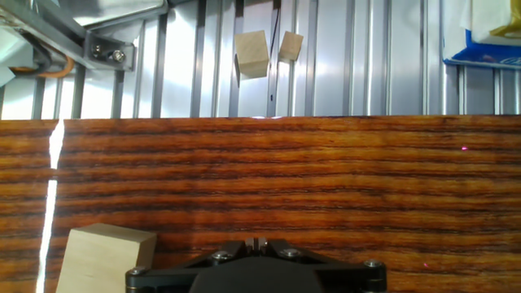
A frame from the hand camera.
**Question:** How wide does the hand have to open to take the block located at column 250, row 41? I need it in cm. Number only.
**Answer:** 3.1

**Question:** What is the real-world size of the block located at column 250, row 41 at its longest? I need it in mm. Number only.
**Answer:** 46

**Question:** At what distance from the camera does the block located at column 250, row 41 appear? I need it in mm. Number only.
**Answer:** 363

